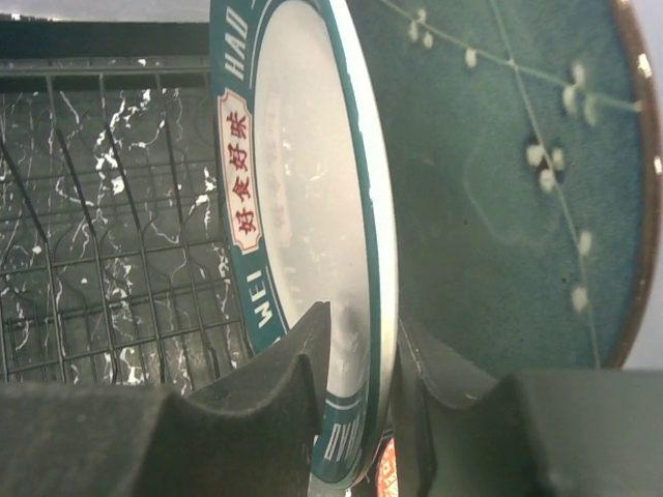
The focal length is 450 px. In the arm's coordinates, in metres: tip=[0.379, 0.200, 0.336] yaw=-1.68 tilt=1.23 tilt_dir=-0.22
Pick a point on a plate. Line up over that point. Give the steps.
Plate: pixel (304, 161)
Where the gripper would land: (340, 306)
Gap right in the picture ≈ -0.010 m
Gap up in the picture ≈ 0.065 m
Picture right, in the arm's axes = (cos(yaw), sin(yaw)) = (cos(-1.68), sin(-1.68)) = (-0.109, -0.994)
Picture up, in the arm's axes = (-sin(yaw), cos(yaw)) = (0.994, -0.109)
Move = gap right × picture right + gap up × picture up = -0.010 × (-0.109, -0.994) + 0.065 × (0.994, -0.109) = (0.066, 0.003) m
Goal = tip + move = (0.379, 0.200) + (0.066, 0.003) = (0.445, 0.203) m
Length of the move = √(0.066² + 0.003²) = 0.066 m
Lined up before moving (within 0.02 m)? 0.066 ≥ 0.02, so no
